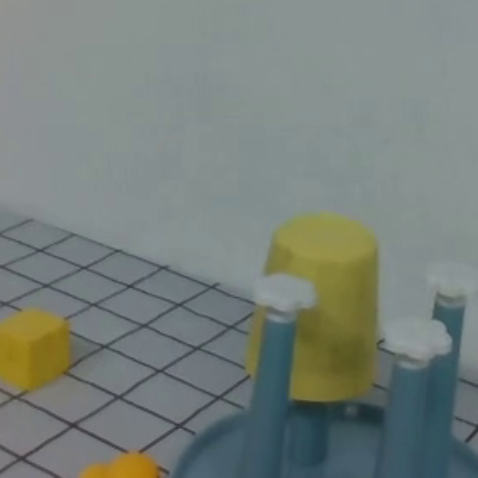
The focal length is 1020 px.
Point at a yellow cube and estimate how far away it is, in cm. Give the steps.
Position in the image: (31, 339)
Opposite edges: (28, 309), (28, 389)
Apparent size = 389 - 309 = 80 px
True size ≈ 4.4 cm
Distance = focal length * true size / apparent size = 1020 * 4.4 / 80 = 56.1 cm
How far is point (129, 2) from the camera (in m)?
0.677
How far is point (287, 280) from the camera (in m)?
0.448
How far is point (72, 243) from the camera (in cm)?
72.2
